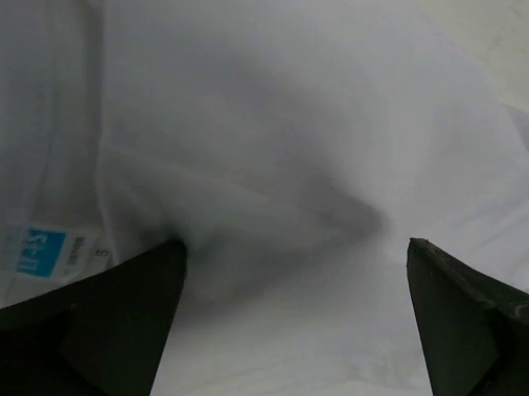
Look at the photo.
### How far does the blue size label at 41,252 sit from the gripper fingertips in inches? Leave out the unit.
3.3

